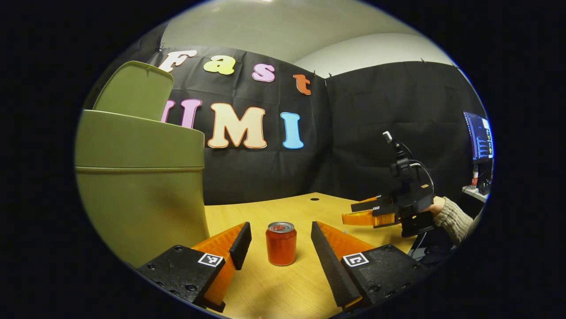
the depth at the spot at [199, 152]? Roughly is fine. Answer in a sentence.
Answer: Seen from the camera, the spot at [199, 152] lies at a depth of 5 in.
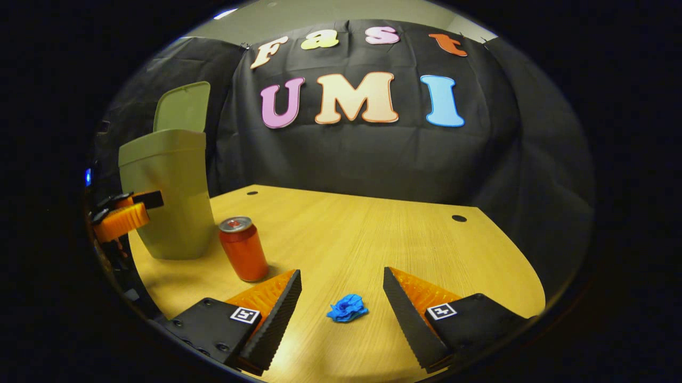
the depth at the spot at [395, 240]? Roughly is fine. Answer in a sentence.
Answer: Seen from the camera, the spot at [395, 240] lies at a depth of 14 in.
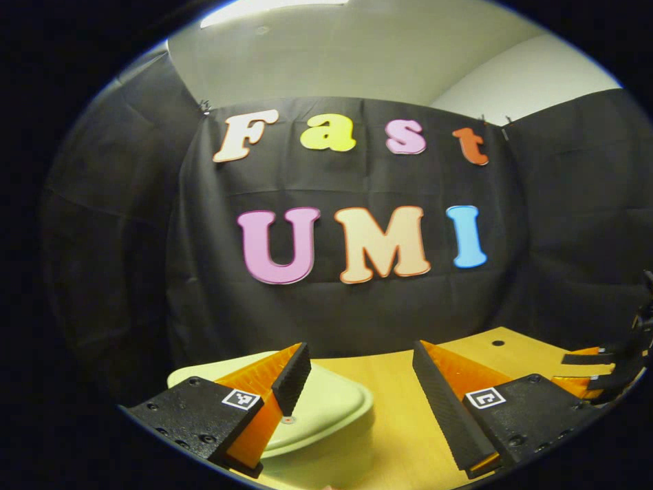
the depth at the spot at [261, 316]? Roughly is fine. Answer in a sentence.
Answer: Seen from the camera, the spot at [261, 316] lies at a depth of 29 in.
